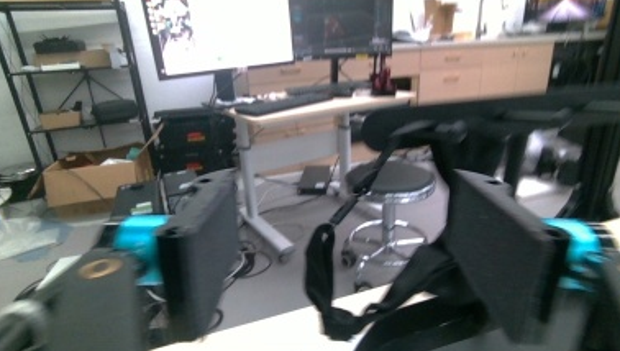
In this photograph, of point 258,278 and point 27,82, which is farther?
point 27,82

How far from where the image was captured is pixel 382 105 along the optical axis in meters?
1.432

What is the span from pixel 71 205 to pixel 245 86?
49.60 inches

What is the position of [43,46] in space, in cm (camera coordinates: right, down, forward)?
(-172.3, -83.3, 229.4)

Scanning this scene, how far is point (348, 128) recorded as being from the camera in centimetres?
193.1

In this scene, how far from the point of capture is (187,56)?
1.378 m

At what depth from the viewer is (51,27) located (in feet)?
7.843

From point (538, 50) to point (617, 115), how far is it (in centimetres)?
334.1

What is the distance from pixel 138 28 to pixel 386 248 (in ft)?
7.510

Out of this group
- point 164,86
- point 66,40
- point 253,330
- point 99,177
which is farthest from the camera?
point 164,86

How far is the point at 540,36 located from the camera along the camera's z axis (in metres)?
2.964

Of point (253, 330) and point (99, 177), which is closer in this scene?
point (253, 330)

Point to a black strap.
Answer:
[328,291]

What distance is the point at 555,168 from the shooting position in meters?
2.075

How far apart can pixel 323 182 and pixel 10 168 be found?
7.129ft

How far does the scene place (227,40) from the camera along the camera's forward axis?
1450mm

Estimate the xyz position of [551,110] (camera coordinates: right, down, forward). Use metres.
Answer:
(0.153, -0.041, 0.223)

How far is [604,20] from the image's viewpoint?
3051mm
